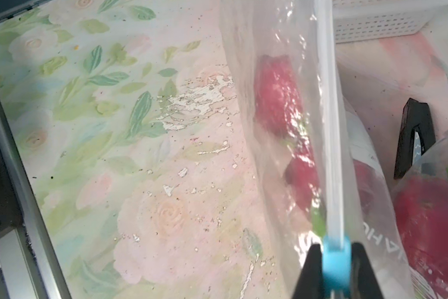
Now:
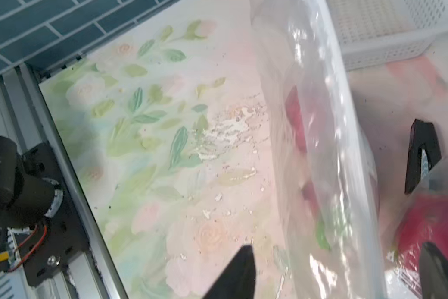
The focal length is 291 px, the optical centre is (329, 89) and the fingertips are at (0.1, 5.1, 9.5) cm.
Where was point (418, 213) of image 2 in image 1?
[411, 198]
